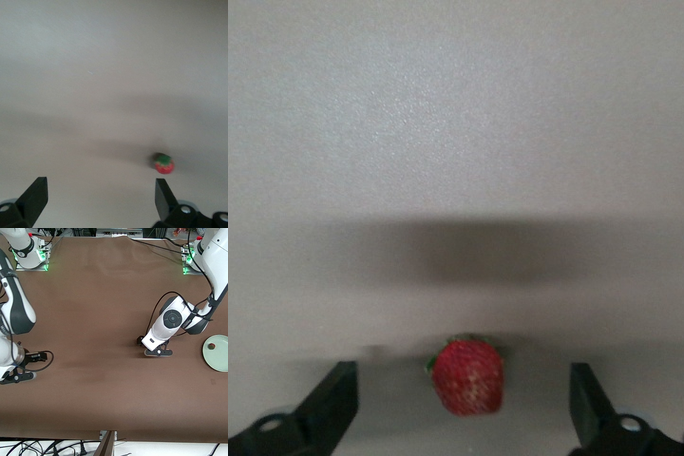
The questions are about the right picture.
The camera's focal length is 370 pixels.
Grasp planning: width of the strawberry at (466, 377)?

3.2cm

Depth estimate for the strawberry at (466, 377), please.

15.2cm

